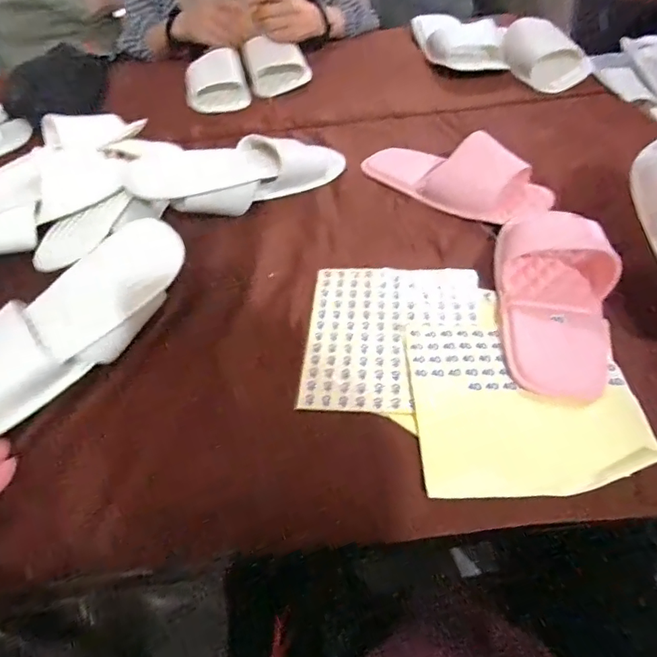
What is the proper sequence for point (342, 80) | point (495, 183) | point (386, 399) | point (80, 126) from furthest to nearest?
point (342, 80)
point (80, 126)
point (495, 183)
point (386, 399)

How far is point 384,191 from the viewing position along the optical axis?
592mm

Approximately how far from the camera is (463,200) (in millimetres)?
544

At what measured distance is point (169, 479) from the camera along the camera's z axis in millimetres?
413

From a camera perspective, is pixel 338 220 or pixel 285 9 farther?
pixel 285 9

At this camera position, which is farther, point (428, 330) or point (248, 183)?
point (248, 183)

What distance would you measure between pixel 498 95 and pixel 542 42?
120 mm

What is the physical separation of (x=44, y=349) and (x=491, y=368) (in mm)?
373

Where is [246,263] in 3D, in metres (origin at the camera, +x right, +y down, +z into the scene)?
(-0.090, -0.071, 0.521)

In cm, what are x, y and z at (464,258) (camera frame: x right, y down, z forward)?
(14.5, -7.5, 51.0)

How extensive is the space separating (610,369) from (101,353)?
42.9 centimetres

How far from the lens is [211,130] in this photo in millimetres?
803

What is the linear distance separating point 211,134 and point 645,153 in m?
0.623

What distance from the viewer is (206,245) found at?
545 mm

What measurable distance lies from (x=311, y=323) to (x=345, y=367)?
64mm

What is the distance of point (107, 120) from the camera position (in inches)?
25.25

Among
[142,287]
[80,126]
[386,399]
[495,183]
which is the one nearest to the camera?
[386,399]

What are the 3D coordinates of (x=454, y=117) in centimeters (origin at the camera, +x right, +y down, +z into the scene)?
(18.8, -31.6, 71.6)

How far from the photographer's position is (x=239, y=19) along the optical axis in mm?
848

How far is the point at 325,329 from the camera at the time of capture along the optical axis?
1.466 feet

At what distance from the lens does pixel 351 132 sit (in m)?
0.719

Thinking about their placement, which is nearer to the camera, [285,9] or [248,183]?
[248,183]

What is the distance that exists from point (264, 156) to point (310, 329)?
25.4 cm
